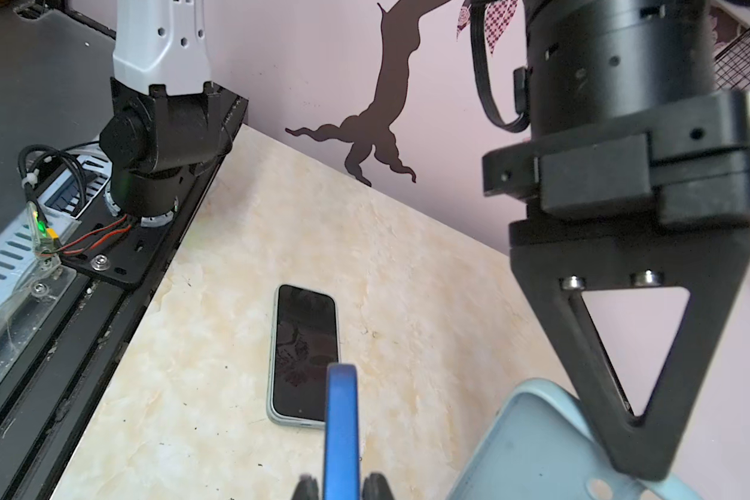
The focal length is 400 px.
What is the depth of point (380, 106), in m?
0.68
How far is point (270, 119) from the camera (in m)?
0.71
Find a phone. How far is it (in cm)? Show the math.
Pixel: (304, 342)
Edges: (299, 426), (309, 289)
Span in the image = √((309 − 299)² + (426 − 289)²) = 137 px
Real span ≈ 14.9 cm
Depth = focal length × real span / span in the image = 400 × 14.9 / 137 = 43.5 cm
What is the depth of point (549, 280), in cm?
14.5
